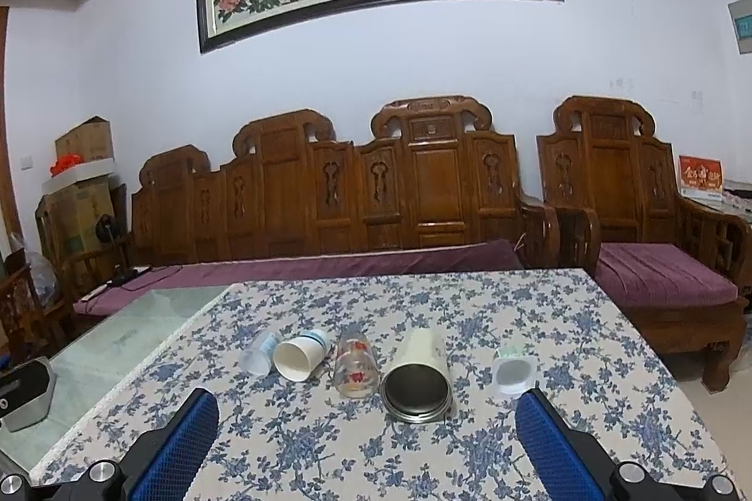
Check this for me: is the white paper cup seen at (x=296, y=356) narrower than 1 inch?
a: Yes b: No
b
Is the large cream steel-lined cup seen at (x=417, y=394) on the right-hand or left-hand side of the white paper cup seen at (x=296, y=356) in this picture?
a: right b: left
a
